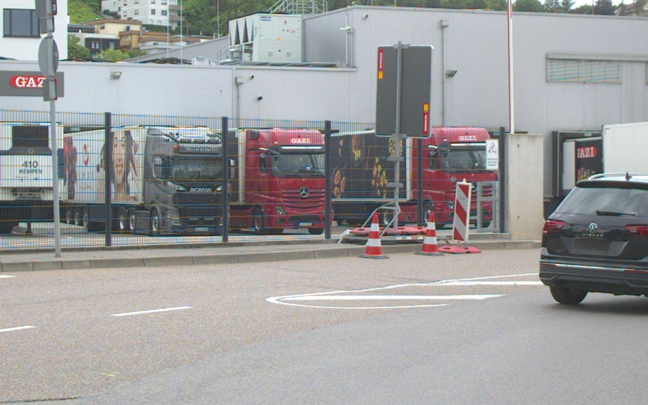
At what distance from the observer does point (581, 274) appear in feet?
66.3

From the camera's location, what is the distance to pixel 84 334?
15985 mm

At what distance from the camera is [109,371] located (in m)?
13.4

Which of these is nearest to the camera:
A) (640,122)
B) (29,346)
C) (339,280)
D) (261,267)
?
(29,346)

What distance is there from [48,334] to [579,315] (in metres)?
6.78

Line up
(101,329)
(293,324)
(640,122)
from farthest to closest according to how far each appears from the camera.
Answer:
(640,122)
(293,324)
(101,329)

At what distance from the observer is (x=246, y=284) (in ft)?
74.2

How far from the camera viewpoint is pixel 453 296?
72.3ft

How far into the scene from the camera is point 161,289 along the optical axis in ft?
70.0

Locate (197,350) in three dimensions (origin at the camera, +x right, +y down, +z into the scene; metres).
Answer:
(-1.09, 1.27, 15.01)

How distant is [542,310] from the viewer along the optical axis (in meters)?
20.6

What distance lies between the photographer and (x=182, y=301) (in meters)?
19.9

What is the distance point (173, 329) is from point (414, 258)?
496 inches

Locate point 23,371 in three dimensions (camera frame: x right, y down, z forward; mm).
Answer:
(-2283, 1270, 13172)

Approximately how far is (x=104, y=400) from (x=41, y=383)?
3.35 ft

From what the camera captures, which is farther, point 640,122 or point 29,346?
point 640,122

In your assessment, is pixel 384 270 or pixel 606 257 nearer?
pixel 606 257

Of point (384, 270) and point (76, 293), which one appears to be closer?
point (76, 293)

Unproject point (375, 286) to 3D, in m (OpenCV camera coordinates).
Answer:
(0.68, 1.11, 23.22)

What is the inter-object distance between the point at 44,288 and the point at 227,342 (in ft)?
18.2

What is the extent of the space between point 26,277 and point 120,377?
9.54 meters

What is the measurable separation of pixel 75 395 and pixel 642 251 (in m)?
9.53

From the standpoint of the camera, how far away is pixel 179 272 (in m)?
24.2
